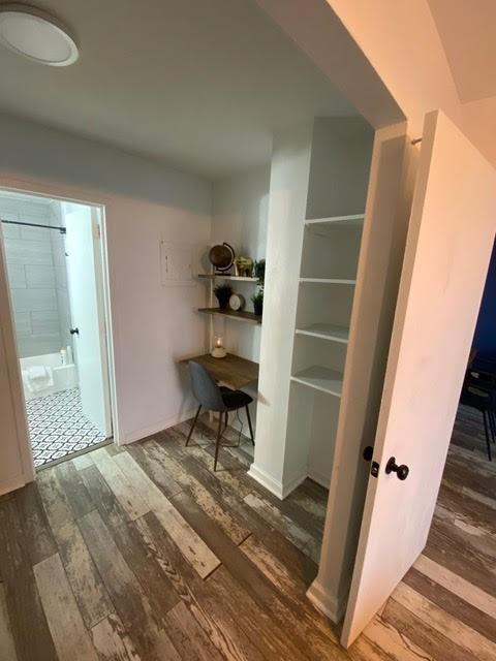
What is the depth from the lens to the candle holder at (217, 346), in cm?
270.7
